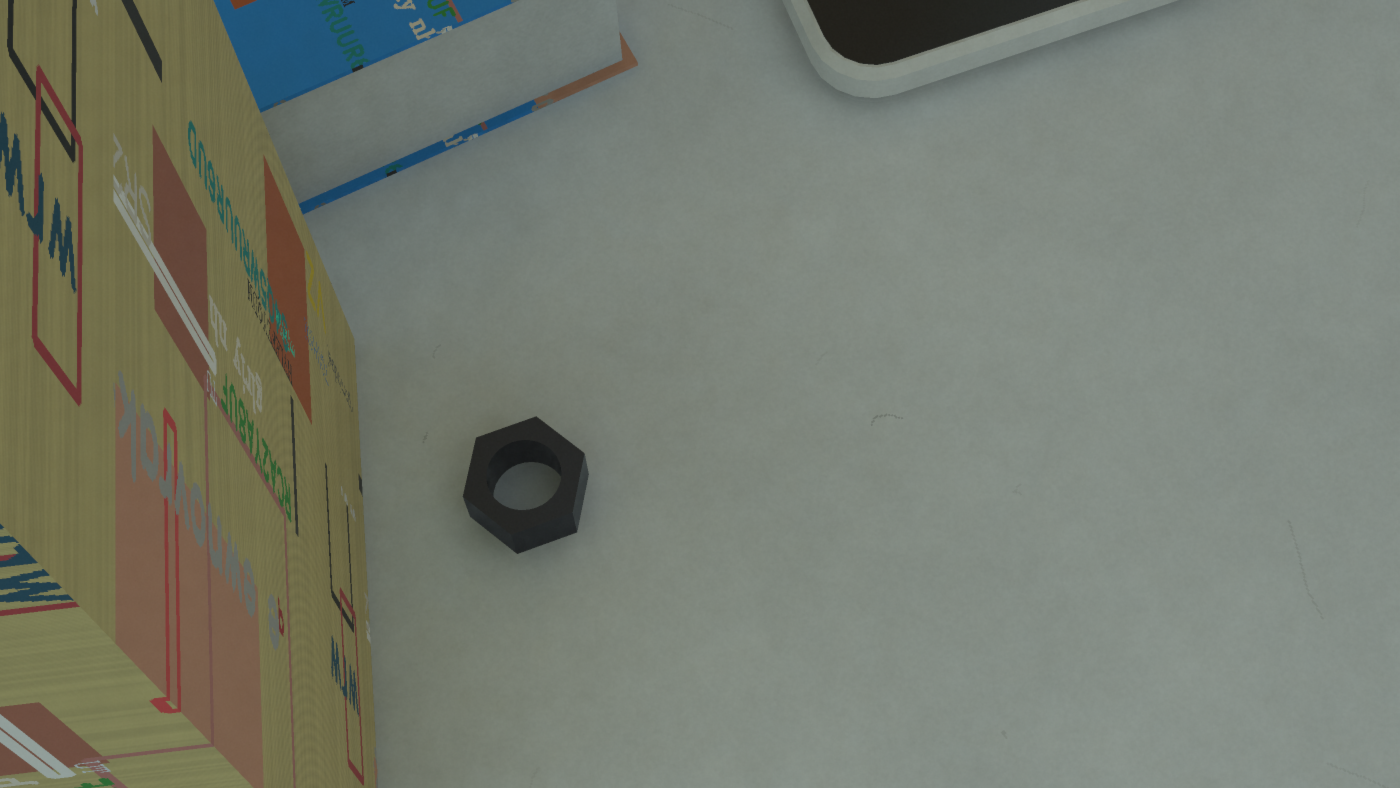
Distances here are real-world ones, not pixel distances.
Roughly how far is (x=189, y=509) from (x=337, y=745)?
0.073 metres

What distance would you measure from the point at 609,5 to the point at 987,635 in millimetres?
112

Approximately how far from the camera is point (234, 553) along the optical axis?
0.212 metres

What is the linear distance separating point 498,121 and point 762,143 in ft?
0.138

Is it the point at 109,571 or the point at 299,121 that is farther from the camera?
the point at 299,121

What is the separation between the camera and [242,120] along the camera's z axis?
0.803 ft

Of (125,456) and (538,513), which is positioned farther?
(538,513)

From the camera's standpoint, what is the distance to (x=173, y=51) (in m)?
0.211

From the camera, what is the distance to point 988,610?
11.72 inches

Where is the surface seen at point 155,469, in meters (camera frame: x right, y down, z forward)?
(-0.048, 0.007, 0.183)

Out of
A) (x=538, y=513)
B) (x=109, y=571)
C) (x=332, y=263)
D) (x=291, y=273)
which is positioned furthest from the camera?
(x=332, y=263)

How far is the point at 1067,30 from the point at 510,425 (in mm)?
111

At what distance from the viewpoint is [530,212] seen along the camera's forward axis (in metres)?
0.326

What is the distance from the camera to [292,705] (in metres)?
0.234

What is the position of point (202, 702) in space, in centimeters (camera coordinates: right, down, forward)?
(-4.6, 2.8, 19.1)

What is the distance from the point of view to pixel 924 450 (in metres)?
0.308

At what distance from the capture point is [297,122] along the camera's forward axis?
308mm

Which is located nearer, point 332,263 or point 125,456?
point 125,456

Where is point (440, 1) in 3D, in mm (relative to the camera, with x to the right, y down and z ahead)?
(-38, -57, 305)

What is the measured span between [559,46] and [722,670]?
10.1cm

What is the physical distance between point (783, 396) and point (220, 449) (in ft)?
0.387

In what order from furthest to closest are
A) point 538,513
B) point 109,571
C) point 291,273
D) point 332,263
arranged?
point 332,263 > point 538,513 > point 291,273 > point 109,571

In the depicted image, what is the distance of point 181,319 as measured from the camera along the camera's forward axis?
200 millimetres
